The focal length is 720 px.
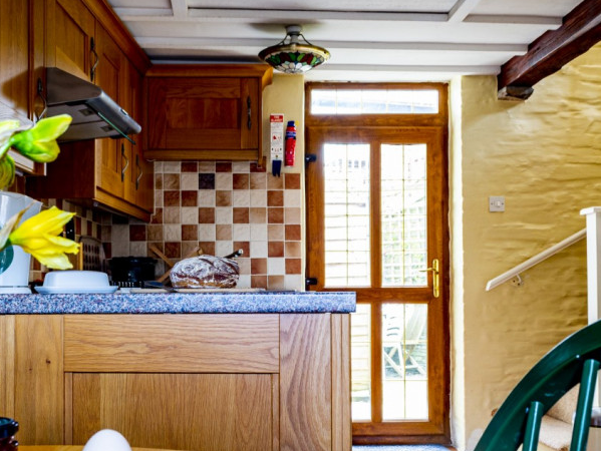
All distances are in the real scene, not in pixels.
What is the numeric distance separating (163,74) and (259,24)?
717 millimetres

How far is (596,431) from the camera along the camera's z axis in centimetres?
348

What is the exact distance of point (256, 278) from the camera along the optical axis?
15.0ft

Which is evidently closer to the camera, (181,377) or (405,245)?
(181,377)

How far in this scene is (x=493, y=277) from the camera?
4703 mm

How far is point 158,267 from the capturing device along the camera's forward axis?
14.6 ft

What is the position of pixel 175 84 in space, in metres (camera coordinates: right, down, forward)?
(-0.74, -0.83, 4.27)

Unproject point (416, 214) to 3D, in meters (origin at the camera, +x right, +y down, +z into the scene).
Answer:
(0.79, -0.07, 4.99)

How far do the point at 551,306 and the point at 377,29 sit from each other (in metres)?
2.11

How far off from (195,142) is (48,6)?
1574 millimetres

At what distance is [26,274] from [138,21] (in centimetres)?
211

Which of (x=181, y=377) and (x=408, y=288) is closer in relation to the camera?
(x=181, y=377)

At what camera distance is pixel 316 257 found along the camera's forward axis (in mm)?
4891

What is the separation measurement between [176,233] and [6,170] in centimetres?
397

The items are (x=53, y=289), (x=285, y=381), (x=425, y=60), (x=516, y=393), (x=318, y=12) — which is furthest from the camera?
(x=425, y=60)

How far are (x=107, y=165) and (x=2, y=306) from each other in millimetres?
1842

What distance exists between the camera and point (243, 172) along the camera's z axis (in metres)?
4.60

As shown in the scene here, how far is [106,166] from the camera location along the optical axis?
3457 mm

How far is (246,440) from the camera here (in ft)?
5.50

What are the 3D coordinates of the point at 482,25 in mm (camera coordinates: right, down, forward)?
(955, -1052, 3952)

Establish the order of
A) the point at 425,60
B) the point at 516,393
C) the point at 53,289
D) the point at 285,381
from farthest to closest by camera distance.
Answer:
the point at 425,60 → the point at 53,289 → the point at 285,381 → the point at 516,393

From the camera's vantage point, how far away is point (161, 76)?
4248 millimetres

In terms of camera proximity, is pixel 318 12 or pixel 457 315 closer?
pixel 318 12
